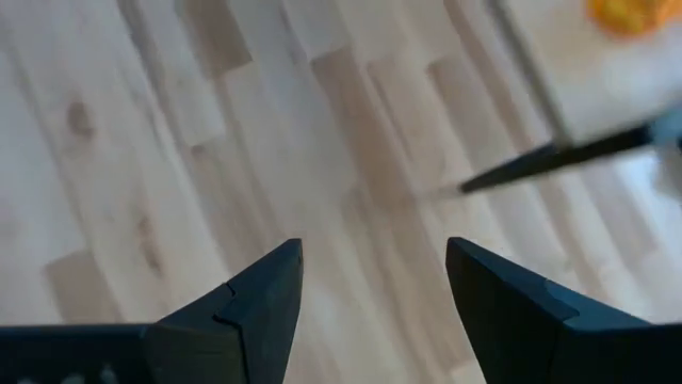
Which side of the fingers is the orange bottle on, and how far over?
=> 11.4 centimetres to the right
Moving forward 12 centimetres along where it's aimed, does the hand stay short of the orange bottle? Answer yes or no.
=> no
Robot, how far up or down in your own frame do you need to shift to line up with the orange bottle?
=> 7.5 centimetres up
